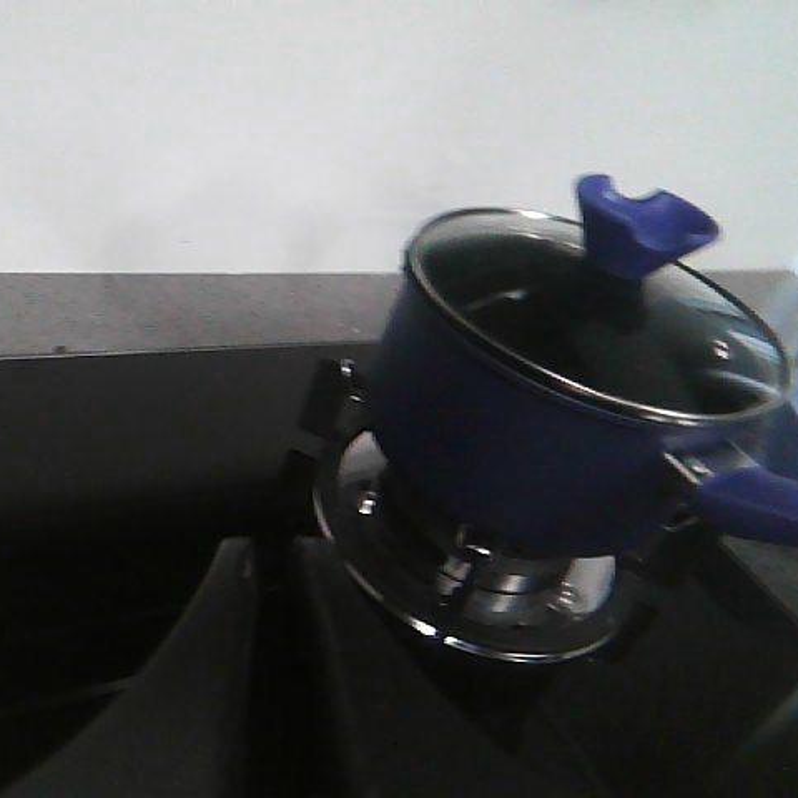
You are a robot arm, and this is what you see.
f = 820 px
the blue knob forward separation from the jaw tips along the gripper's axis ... 23.3 cm
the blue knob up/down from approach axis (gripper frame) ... Up by 0.9 cm
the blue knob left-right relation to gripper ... Right
